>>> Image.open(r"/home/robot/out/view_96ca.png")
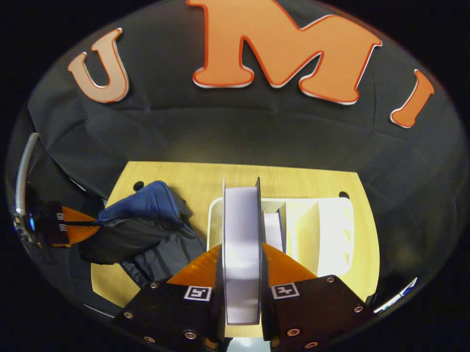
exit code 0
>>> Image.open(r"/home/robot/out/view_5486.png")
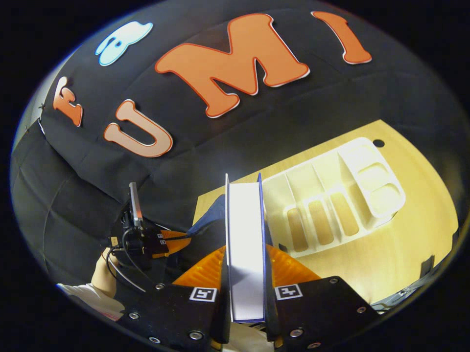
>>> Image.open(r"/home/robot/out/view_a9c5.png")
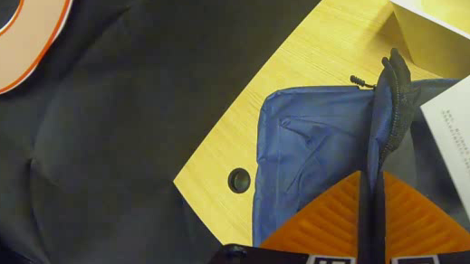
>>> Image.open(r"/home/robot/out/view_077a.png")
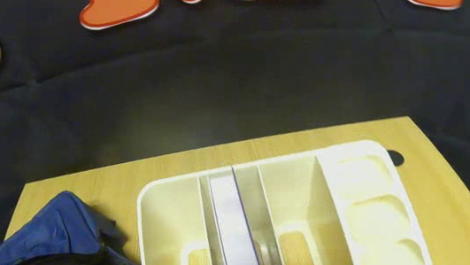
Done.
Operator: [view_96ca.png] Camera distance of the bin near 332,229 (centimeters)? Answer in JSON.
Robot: {"estimate_cm": 30.5}
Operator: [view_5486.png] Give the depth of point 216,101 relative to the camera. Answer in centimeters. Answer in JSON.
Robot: {"estimate_cm": 41.9}
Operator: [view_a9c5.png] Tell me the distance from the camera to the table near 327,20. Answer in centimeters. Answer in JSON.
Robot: {"estimate_cm": 54.6}
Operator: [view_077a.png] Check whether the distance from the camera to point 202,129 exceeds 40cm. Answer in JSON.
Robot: {"estimate": true}
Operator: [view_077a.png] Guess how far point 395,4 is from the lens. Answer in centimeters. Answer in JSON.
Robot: {"estimate_cm": 39.0}
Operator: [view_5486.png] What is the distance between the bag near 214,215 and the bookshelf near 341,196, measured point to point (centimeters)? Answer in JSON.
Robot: {"estimate_cm": 47.4}
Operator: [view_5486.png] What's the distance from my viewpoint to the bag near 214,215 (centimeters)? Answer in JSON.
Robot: {"estimate_cm": 57.7}
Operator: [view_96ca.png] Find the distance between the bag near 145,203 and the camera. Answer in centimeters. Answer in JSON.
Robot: {"estimate_cm": 40.5}
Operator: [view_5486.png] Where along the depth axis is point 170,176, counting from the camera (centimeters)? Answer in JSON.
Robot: {"estimate_cm": 67.3}
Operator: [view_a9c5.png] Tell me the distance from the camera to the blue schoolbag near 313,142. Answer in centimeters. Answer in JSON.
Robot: {"estimate_cm": 37.0}
